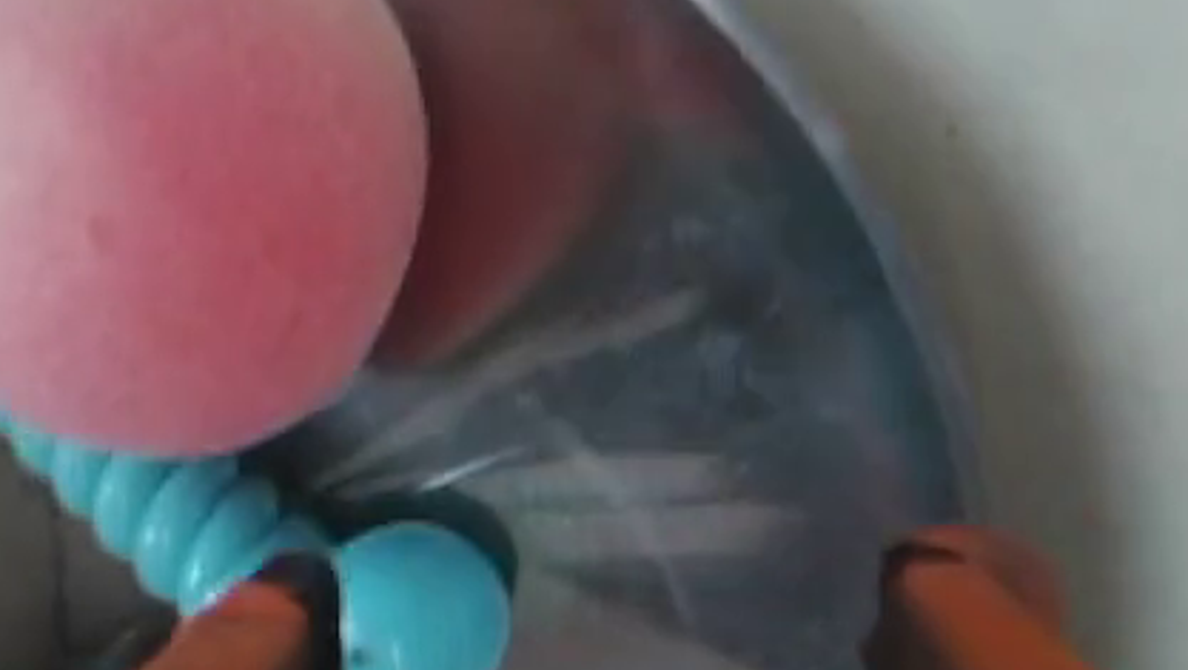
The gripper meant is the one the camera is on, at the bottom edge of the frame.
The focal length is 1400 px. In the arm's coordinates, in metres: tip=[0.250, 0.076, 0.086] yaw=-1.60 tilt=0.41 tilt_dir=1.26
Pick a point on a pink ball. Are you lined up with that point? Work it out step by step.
Pink ball: pixel (123, 135)
Where the gripper would land: (853, 367)
Gap right in the image ≈ -0.075 m
Gap up in the image ≈ 0.036 m
Image right, in the arm's axes = (cos(yaw), sin(yaw)) = (cos(-1.60), sin(-1.60)) = (-0.029, -1.000)
Image up, in the arm's axes = (-sin(yaw), cos(yaw)) = (1.000, -0.029)
Move = gap right × image right + gap up × image up = -0.075 × (-0.029, -1.000) + 0.036 × (1.000, -0.029) = (0.038, 0.074) m
New position = tip + move = (0.250, 0.076) + (0.038, 0.074) = (0.288, 0.150) m
Length of the move = √(0.038² + 0.074²) = 0.083 m
Lined up (within 0.02 m)? 0.083 ≥ 0.02, so no
